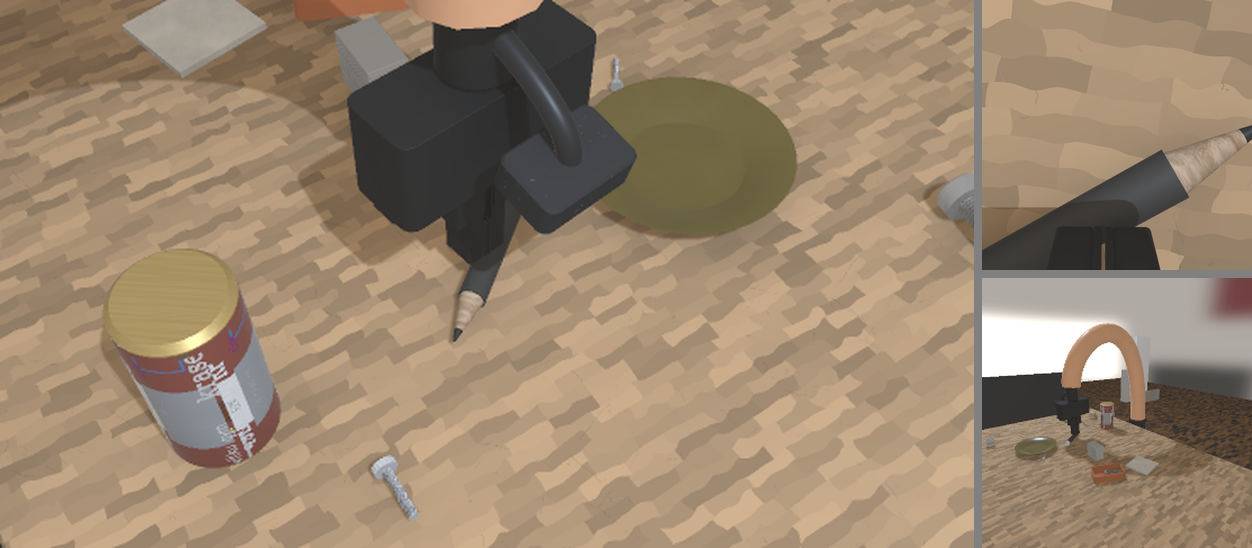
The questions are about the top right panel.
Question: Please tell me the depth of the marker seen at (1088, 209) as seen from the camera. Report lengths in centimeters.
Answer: I'd estimate 12.4 centimeters.

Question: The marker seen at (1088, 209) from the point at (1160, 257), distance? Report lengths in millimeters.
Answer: I get 41 millimeters.

